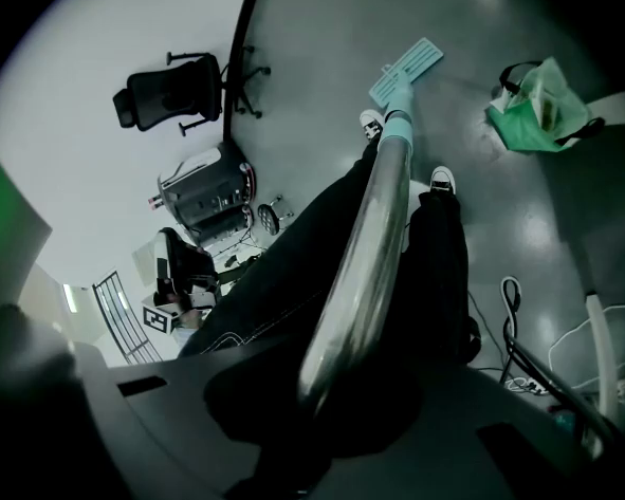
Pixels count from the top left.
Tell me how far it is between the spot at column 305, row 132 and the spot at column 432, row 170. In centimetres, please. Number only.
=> 80.8
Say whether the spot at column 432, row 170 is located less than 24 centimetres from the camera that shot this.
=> No.
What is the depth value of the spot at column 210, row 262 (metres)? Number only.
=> 0.300
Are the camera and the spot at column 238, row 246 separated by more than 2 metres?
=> Yes.
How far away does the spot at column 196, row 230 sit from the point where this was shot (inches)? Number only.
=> 81.5
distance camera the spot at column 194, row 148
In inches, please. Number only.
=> 60.1
